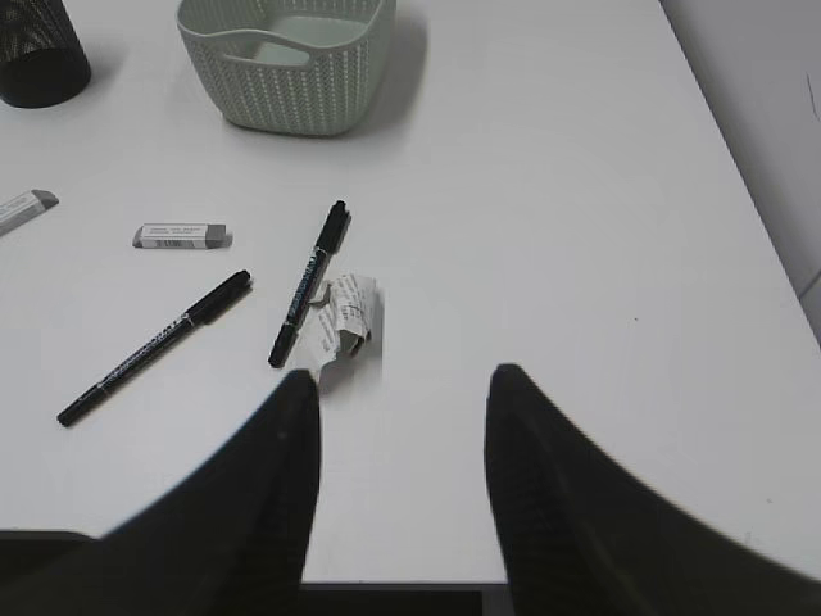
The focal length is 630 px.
Input: If the end effector should aim straight at the basket near column 291, row 67, what in-plane move is needed, in cm?
Output: 7.4 to the left, 2.8 up
